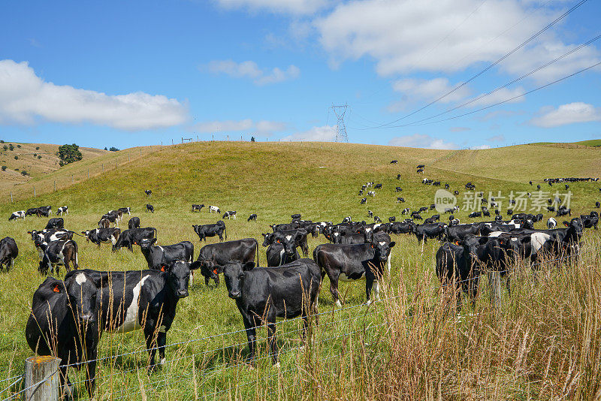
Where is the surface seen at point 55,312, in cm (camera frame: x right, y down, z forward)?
(-353, 161, 545)

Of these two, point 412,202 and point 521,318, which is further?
point 412,202

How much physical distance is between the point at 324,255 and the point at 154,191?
44.0 metres

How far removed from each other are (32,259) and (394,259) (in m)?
14.2

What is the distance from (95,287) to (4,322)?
13.1 feet

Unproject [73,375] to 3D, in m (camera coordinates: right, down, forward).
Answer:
(-3.44, 2.66, 5.73)

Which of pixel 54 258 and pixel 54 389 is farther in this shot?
pixel 54 258

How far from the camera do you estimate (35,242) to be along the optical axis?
51.7ft

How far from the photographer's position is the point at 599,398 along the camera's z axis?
3.08 metres

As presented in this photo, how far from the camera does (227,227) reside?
30.8 m

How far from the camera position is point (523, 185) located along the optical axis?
4741 cm

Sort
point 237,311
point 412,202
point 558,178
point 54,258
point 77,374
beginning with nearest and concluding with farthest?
point 77,374 < point 237,311 < point 54,258 < point 412,202 < point 558,178

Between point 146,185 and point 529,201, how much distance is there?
46470 mm

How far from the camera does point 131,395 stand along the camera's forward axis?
12.7 feet

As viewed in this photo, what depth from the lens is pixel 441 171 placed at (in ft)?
182

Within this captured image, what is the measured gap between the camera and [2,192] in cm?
5050

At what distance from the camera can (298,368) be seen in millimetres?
3086

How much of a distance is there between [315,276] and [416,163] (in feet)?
199

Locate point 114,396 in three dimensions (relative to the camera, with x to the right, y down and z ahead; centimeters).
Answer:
(-211, 223, 430)

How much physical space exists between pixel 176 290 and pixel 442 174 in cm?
5177

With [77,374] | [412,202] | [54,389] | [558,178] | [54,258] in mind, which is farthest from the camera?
[558,178]

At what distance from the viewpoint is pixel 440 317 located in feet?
11.2

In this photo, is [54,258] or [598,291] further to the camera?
[54,258]
